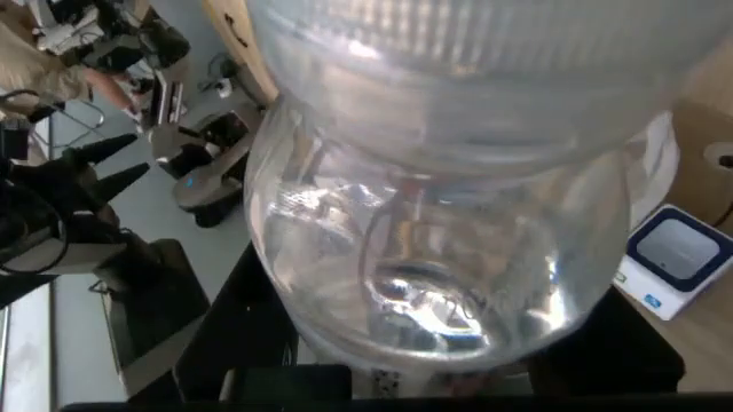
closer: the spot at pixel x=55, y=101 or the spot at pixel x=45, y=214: The spot at pixel x=45, y=214.
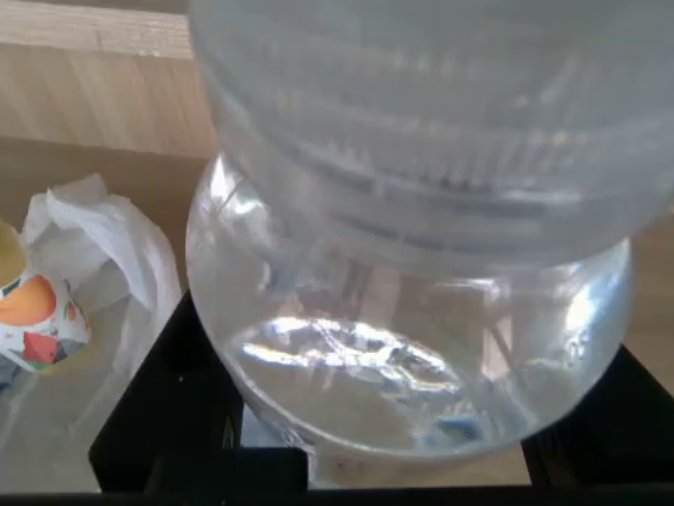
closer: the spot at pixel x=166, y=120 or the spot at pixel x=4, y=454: The spot at pixel x=4, y=454.
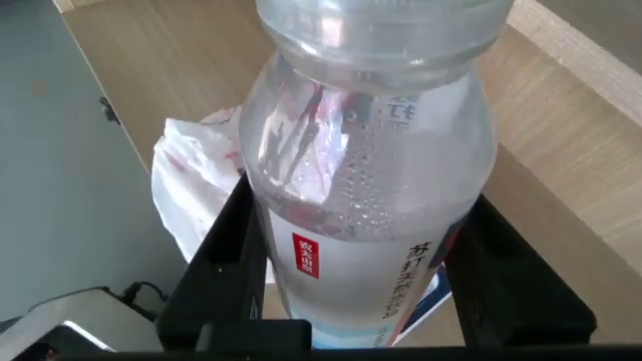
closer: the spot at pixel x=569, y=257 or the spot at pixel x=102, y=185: The spot at pixel x=569, y=257.
